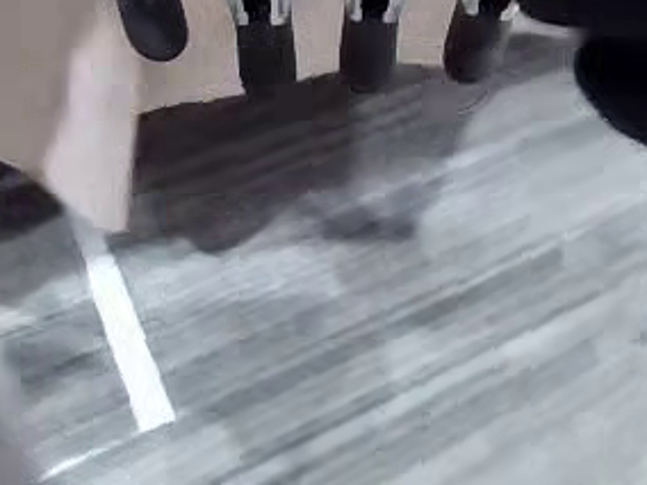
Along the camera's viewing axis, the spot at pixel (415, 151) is 25.3 inches out.
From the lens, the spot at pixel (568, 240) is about 26.3 inches away.
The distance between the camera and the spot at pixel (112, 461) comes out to 22.1 inches.
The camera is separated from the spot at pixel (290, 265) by 23.9 inches.
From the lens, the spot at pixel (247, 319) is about 23.4 inches away.
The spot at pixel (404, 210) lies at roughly 25.0 inches from the camera.
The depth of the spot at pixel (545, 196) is 26.3 inches.
